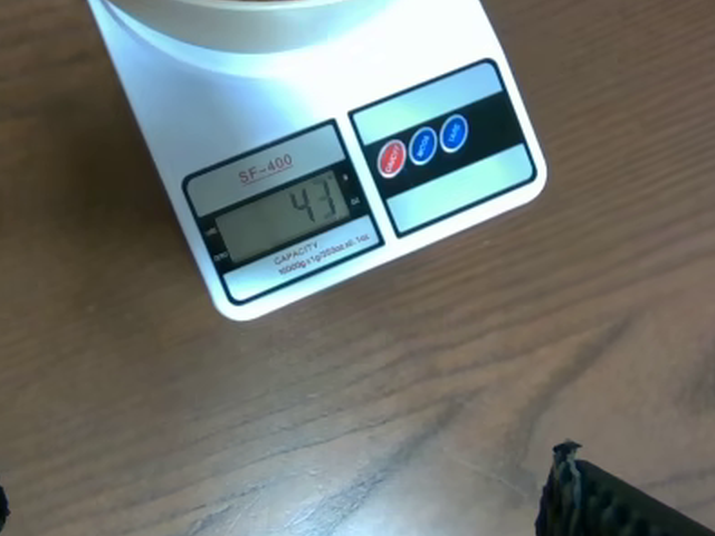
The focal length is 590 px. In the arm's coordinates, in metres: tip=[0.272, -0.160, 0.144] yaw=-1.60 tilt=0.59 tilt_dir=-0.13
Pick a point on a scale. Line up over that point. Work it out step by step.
Scale: at (348, 147)
Spot straight below the gripper: (244, 414)
Gap right in the picture ≈ 0.039 m
Gap up in the picture ≈ 0.108 m
Picture right, in the arm's axes = (cos(yaw), sin(yaw)) = (cos(-1.60), sin(-1.60)) = (-0.029, -1.000)
Picture up, in the arm's axes = (-sin(yaw), cos(yaw)) = (1.000, -0.029)
Move = gap right * picture right + gap up * picture up = 0.039 * (-0.029, -1.000) + 0.108 * (1.000, -0.029) = (0.107, -0.042) m
Target = tip + move = (0.272, -0.160) + (0.107, -0.042) = (0.379, -0.202) m
Length of the move = sqrt(0.107^2 + (-0.042)^2) = 0.115 m
Lined up already (within 0.02 m)? 0.115 >= 0.02, so no
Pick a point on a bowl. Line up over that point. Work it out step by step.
Bowl: at (227, 24)
Spot straight below the gripper: (244, 414)
Gap right in the picture ≈ -0.009 m
Gap up in the picture ≈ 0.116 m
Picture right, in the arm's axes = (cos(yaw), sin(yaw)) = (cos(-1.60), sin(-1.60)) = (-0.029, -1.000)
Picture up, in the arm's axes = (-sin(yaw), cos(yaw)) = (1.000, -0.029)
Move = gap right * picture right + gap up * picture up = -0.009 * (-0.029, -1.000) + 0.116 * (1.000, -0.029) = (0.116, 0.006) m
Target = tip + move = (0.272, -0.160) + (0.116, 0.006) = (0.388, -0.154) m
Length of the move = sqrt(0.116^2 + 0.006^2) = 0.116 m
Lined up already (within 0.02 m)? 0.116 >= 0.02, so no
